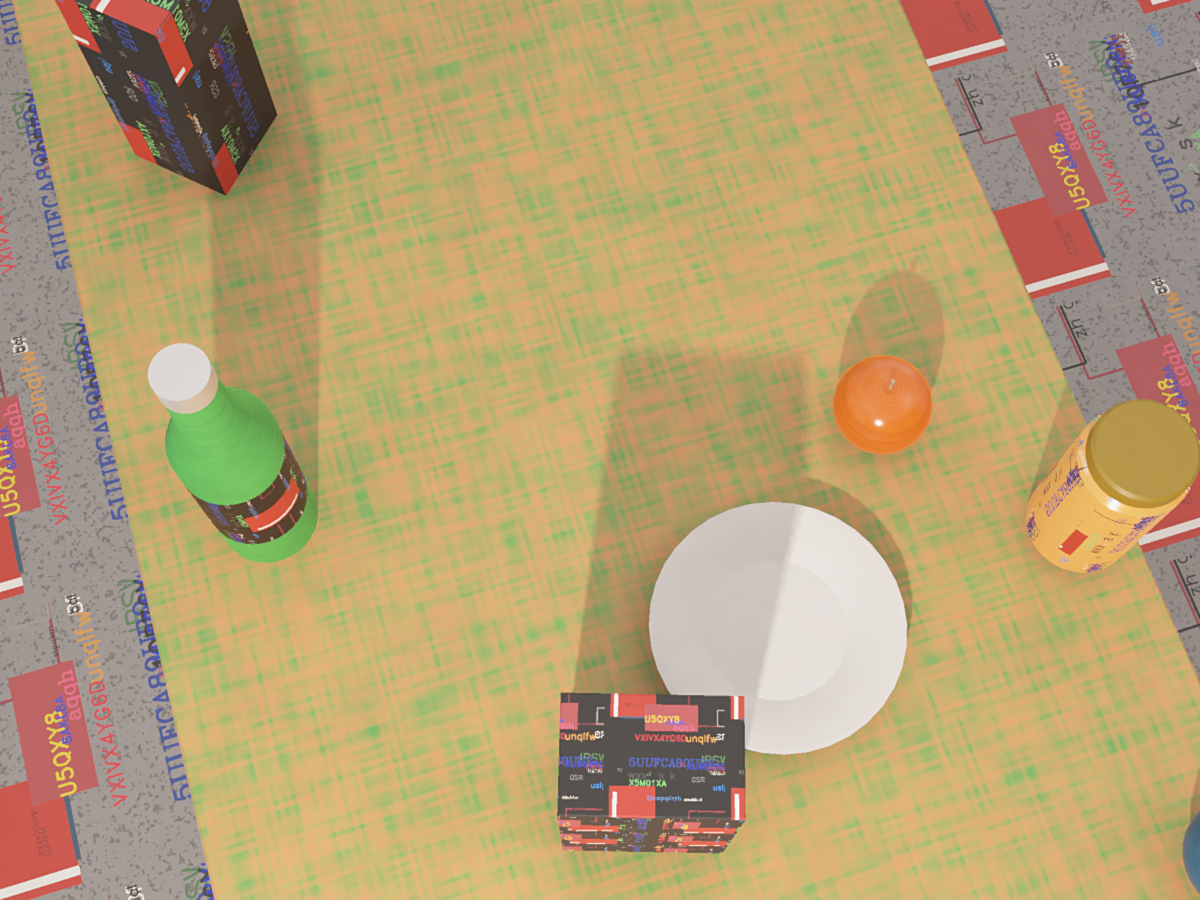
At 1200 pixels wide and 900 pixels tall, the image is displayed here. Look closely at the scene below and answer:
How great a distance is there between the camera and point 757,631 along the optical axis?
97.6cm

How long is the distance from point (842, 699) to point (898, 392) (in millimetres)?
185

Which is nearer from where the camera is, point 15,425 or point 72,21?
point 72,21

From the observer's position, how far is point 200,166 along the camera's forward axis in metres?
1.05

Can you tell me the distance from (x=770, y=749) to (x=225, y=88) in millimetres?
521

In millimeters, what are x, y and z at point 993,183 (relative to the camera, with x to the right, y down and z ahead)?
(473, -320, 1962)

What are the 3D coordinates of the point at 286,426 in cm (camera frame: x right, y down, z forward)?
(-19.7, -1.5, 102.4)

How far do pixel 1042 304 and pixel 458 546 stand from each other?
1.12m

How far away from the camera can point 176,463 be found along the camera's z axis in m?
0.86

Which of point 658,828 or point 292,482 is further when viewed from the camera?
point 292,482

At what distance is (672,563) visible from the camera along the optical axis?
0.98 metres

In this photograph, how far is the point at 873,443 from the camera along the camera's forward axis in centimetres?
98.4

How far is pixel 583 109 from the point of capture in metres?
1.10

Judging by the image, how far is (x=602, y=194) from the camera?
1080 millimetres

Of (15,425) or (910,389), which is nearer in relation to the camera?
(910,389)

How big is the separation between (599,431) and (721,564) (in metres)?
0.12

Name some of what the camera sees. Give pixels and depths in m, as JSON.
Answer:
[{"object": "plate", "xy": [781, 623], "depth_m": 0.978}, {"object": "jar", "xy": [1113, 485], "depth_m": 0.868}]

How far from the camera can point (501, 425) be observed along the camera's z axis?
1024 mm
